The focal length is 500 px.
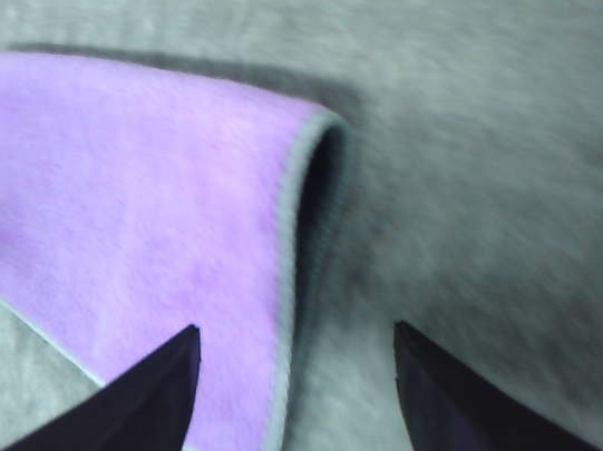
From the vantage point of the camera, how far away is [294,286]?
15.0 cm

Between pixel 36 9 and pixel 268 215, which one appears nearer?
pixel 268 215

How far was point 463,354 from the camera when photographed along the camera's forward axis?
0.12 metres

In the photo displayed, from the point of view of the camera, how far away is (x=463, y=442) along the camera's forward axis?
8.4 centimetres

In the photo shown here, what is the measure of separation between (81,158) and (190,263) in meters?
0.07

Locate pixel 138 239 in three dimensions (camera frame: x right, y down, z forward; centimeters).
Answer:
(-5.8, 0.5, 17.9)

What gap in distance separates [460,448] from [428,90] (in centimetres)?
8.1

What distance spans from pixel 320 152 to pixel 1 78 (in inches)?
6.69

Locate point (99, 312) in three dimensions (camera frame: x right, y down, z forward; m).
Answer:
(-0.079, 0.034, 0.198)

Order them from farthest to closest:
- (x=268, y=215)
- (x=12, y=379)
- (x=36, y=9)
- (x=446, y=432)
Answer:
(x=12, y=379) → (x=36, y=9) → (x=268, y=215) → (x=446, y=432)

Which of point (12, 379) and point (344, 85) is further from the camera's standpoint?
point (12, 379)

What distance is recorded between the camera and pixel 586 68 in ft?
0.34

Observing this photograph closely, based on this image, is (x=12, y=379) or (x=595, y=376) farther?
(x=12, y=379)

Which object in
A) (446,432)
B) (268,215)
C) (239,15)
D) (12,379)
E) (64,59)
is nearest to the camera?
(446,432)

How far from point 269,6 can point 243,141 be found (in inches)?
1.91

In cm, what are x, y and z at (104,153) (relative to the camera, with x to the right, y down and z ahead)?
(-7.3, -2.7, 18.7)

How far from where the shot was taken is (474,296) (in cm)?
11.8

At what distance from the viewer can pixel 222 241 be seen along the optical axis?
15.0 cm

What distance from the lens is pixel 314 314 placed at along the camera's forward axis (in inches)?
5.80

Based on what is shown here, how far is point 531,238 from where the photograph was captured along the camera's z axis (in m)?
0.11

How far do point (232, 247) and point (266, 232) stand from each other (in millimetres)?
16

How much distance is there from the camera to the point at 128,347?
7.30 inches

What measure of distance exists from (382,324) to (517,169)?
51 mm
